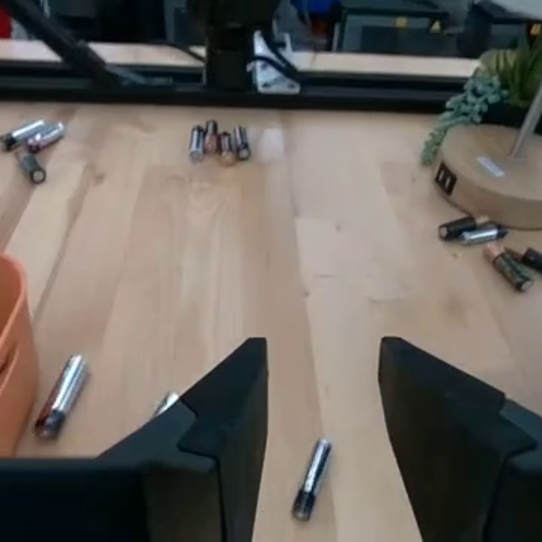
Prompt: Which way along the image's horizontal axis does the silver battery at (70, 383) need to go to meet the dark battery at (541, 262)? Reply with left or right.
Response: right

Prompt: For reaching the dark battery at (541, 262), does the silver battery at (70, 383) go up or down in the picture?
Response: up

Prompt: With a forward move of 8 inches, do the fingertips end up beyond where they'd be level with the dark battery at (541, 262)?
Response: nope

